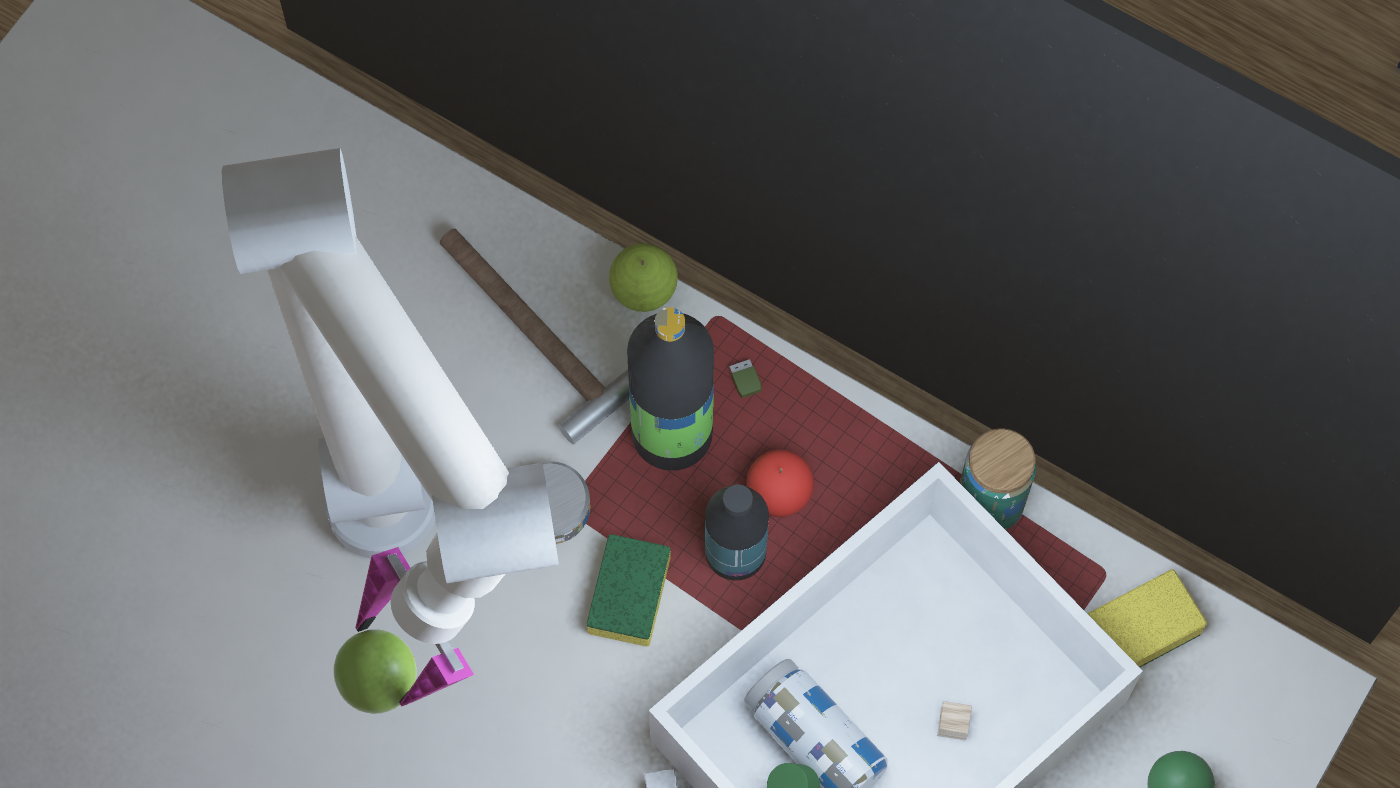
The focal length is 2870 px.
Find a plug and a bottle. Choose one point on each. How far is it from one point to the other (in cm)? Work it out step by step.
Plug: at (745, 378), depth ≈ 312.9 cm
Bottle: at (671, 389), depth ≈ 288.2 cm
Offset across the image ≈ 7.9 cm
Depth offset = 312.9 - 288.2 = 24.7 cm
Distance = √(offset across the image² + depth offset²) = √(7.9² + 24.7²) = 25.9 cm
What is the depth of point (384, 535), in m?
3.04
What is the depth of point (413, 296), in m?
3.17
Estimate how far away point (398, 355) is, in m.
2.39
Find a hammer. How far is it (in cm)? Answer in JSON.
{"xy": [544, 342], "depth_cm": 312.9}
